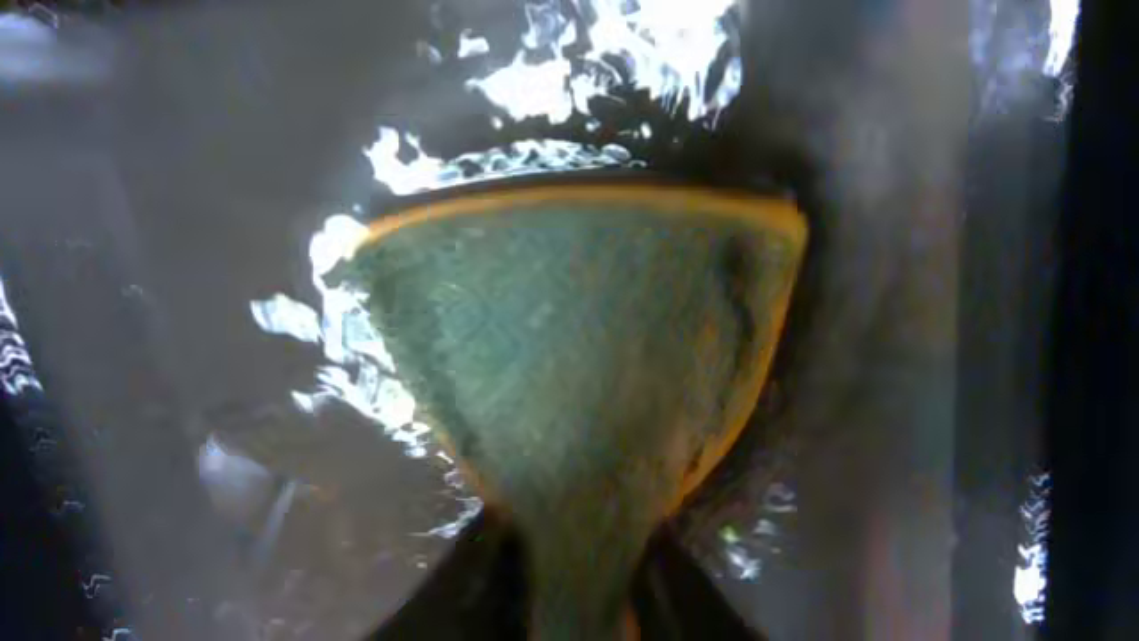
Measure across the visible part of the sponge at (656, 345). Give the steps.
Real size ≈ 5.7 cm
Endpoints: (449, 451), (796, 275)
Size in pixels = √((796 − 449)² + (451 − 275)²) = 389 px
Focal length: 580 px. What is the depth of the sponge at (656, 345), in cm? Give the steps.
Distance = focal length × real size ÷ size in pixels = 580 × 5.7 ÷ 389 = 8.5 cm
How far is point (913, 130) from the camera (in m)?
0.077
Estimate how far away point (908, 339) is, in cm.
8.4
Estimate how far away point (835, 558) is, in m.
0.095
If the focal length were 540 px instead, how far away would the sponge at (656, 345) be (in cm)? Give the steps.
Distance = focal length × real size ÷ size in pixels = 540 × 5.7 ÷ 389 = 7.9 cm
